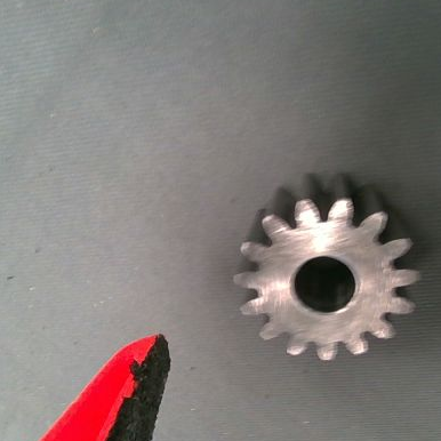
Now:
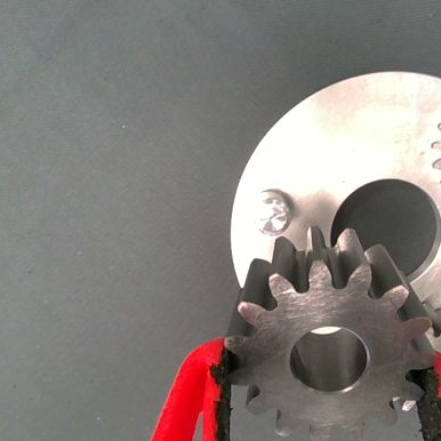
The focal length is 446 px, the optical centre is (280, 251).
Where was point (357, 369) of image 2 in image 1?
on the gripper
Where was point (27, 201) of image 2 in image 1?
[252, 71]
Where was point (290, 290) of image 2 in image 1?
moved
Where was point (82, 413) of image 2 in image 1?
[287, 404]
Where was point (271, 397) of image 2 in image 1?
moved
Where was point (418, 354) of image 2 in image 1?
on the gripper
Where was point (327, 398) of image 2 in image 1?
moved
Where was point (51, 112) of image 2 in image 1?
out of view
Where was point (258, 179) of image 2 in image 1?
out of view
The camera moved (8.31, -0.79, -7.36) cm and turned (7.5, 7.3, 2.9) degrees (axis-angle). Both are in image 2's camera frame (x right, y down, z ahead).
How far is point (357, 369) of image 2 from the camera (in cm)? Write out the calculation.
In image 1: it moves with the camera, so can't triangulate
Depth: about 9.0 cm
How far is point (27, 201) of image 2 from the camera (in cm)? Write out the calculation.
In image 1: (252, 71)
Lens distortion: small
Without the rotation = (252, 71) rotated by (-7.5, -7.3, -2.9) degrees = (189, 136)
Shift in x = 189 - 27 = 162 px
Pixels from centre = 189 - 280 = -91 px
Depth = (focal length * move right - pixels from centre * move ahead) / shift = (446 * 8.31 - (-91) * (-7.36)) / 162 = (3706.26 - 669.76) / 162 = 3036.5 / 162 = 18.7 cm
